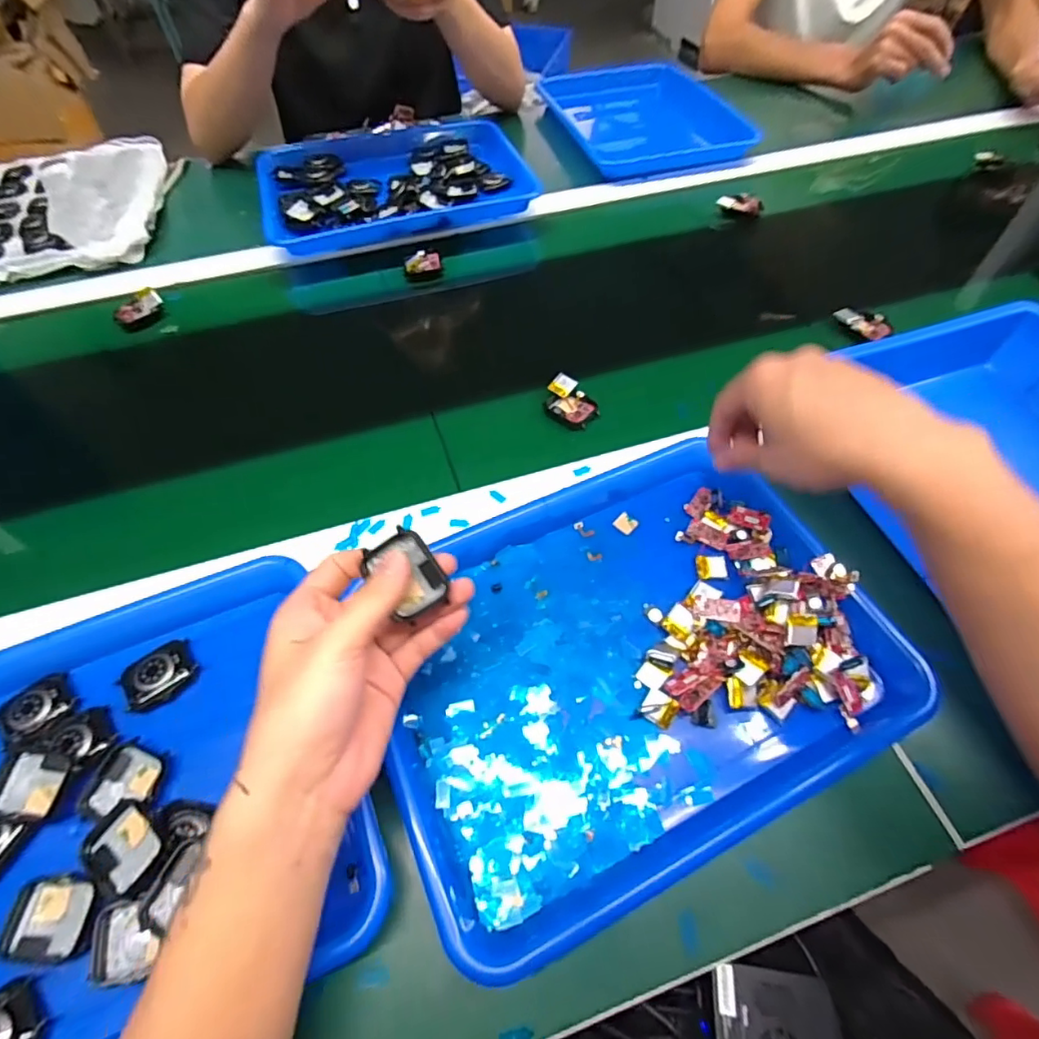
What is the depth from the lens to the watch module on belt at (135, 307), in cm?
58.1
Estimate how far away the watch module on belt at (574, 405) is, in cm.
50.3
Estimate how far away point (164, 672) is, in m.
0.357
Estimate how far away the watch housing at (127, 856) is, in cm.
30.5
